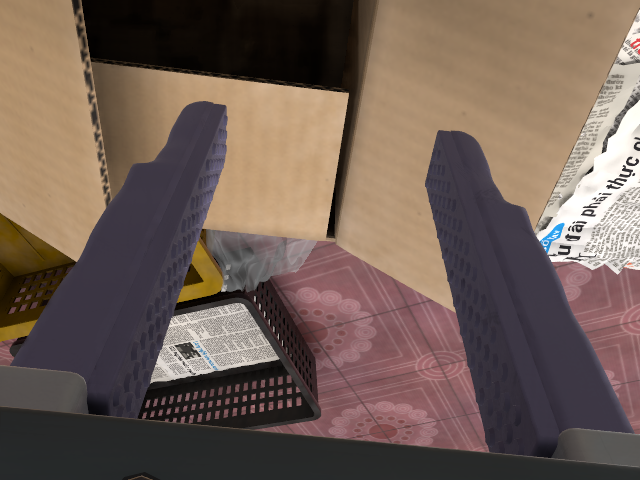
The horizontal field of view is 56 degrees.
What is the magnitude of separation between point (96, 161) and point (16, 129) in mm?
44

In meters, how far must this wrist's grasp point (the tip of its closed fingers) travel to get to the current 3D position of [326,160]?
0.102

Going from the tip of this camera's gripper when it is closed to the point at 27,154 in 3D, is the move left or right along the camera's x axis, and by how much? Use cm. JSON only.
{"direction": "left", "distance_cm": 11.9}

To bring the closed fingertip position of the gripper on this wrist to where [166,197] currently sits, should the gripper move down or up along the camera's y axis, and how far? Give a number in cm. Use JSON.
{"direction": "down", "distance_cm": 1.8}

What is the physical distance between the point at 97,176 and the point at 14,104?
4.2 cm

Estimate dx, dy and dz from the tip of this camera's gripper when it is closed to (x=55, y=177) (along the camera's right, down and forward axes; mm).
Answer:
(-107, 1, 73)

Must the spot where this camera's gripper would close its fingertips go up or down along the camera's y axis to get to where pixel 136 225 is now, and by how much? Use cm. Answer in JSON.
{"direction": "down", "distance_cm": 2.3}

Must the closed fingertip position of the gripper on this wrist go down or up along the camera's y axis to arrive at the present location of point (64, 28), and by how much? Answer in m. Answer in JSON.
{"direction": "up", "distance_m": 0.039}

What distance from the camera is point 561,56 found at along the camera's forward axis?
0.618 ft

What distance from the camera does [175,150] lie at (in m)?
0.134

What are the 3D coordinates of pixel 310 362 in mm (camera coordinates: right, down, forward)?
(-19, 243, 1203)

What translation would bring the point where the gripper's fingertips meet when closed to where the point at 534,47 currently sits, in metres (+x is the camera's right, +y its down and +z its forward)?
(0.065, -0.035, 0.025)

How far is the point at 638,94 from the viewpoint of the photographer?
380mm

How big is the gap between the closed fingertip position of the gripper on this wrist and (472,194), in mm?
47

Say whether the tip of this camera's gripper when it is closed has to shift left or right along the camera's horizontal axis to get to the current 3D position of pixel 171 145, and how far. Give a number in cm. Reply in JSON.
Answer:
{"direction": "left", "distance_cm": 3.6}

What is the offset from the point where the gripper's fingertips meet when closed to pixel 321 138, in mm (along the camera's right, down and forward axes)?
(-2, -17, 94)

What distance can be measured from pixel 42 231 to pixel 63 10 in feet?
0.395

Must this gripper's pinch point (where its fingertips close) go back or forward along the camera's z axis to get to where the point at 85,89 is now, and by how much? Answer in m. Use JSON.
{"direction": "forward", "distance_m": 0.032}

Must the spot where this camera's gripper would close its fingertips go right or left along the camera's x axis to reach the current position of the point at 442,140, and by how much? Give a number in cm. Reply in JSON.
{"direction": "right", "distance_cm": 2.9}

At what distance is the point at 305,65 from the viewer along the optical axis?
0.372 m
